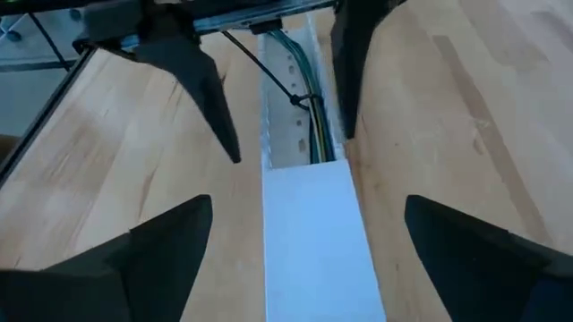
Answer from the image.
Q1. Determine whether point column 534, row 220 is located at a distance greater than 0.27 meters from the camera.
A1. no

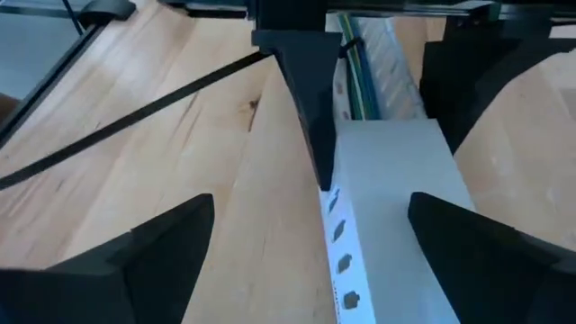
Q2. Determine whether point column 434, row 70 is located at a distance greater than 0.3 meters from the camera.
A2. no

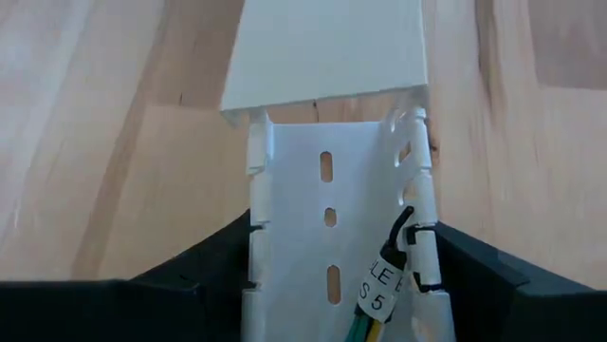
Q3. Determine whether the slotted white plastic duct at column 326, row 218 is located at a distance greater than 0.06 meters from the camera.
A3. yes

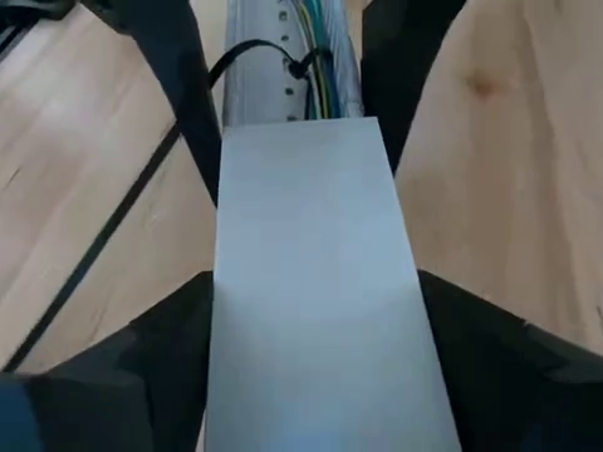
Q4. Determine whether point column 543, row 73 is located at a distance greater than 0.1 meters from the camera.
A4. yes

